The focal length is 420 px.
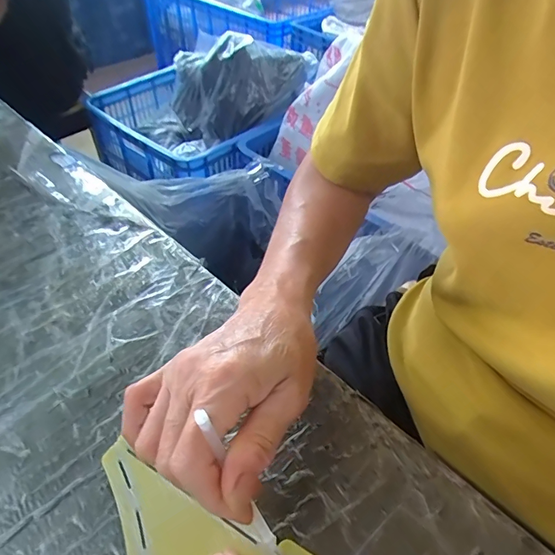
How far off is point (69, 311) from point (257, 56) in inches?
31.02

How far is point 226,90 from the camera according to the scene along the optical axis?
0.917m

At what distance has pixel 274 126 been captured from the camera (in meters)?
0.921

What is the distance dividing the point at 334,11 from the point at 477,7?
164.9cm

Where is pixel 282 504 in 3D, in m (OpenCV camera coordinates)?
(0.003, 0.134, 0.246)

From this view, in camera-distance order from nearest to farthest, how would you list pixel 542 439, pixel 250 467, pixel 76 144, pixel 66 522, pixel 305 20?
pixel 250 467 → pixel 66 522 → pixel 542 439 → pixel 305 20 → pixel 76 144

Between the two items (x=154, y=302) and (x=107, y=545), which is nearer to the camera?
(x=107, y=545)

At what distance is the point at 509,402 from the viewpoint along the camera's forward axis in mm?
279

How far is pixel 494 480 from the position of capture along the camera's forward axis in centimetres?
28.2

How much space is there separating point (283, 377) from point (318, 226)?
0.455ft

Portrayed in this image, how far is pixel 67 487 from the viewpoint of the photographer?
9.96 inches

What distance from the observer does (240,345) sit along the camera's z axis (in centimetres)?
20.9

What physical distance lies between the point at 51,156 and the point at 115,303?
24.5cm

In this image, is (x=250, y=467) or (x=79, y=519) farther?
(x=79, y=519)

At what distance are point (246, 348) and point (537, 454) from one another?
0.206 meters

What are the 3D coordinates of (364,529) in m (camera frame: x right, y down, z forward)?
(0.049, 0.143, 0.236)

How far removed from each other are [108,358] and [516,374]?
0.928 ft

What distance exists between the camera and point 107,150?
101.1 cm

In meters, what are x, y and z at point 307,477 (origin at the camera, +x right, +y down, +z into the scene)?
(0.019, 0.122, 0.254)

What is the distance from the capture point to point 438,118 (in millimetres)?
256

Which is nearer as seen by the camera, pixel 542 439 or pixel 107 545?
pixel 107 545

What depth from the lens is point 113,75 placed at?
2338 millimetres

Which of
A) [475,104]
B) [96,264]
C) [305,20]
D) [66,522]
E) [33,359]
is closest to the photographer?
[475,104]
